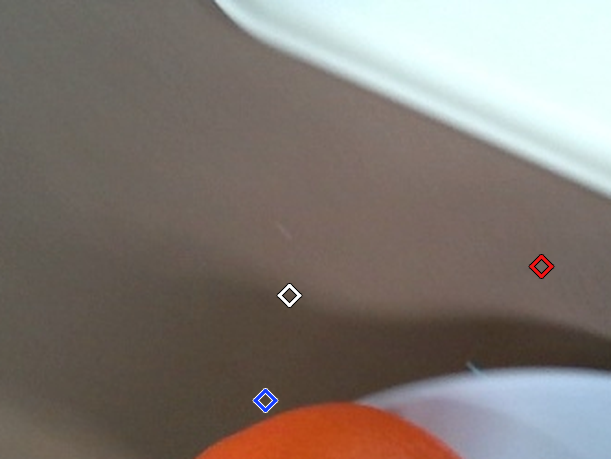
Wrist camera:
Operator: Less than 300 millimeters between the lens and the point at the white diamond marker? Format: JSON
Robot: {"estimate": true}
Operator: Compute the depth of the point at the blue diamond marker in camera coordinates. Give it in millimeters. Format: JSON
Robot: {"estimate_mm": 214}
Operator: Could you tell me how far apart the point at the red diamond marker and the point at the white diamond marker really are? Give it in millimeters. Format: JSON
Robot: {"estimate_mm": 71}
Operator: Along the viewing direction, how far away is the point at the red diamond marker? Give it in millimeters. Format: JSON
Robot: {"estimate_mm": 189}
